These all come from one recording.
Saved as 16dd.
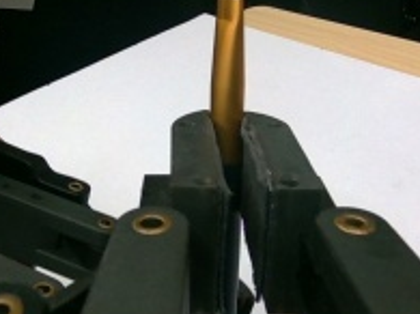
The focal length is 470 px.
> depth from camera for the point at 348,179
Approximately 348 millimeters.
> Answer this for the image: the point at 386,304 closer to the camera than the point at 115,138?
Yep.
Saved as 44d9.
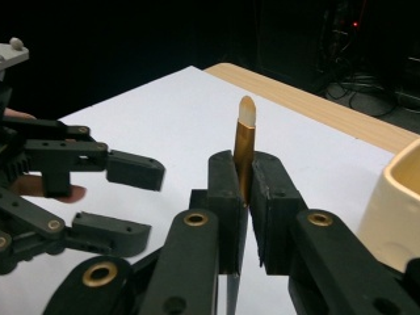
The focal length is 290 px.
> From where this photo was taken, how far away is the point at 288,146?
Approximately 414 millimeters.
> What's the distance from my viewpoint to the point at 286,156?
Approximately 397 millimeters.
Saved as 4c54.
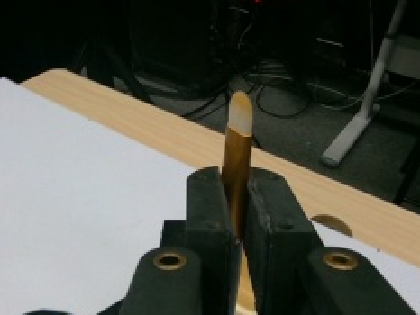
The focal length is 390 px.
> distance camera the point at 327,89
Approximately 1920 millimeters.
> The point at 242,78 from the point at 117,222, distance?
Approximately 1655 millimeters.
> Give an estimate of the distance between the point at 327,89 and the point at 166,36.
Approximately 813 millimeters.
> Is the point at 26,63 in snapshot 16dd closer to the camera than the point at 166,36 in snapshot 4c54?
Yep.
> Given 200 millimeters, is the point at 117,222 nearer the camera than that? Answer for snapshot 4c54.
Nope.
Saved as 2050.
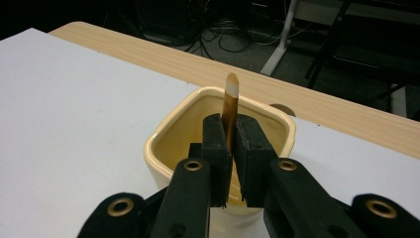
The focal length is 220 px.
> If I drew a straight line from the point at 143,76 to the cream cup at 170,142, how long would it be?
Approximately 235 millimeters.
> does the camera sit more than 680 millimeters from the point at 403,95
Yep.
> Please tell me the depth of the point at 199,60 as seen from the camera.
Approximately 420 millimeters.
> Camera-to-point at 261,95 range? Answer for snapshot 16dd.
Approximately 455 millimeters.
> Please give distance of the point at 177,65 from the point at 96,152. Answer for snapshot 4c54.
Approximately 1285 millimeters.
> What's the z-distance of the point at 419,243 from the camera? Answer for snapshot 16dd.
Approximately 295 millimeters.
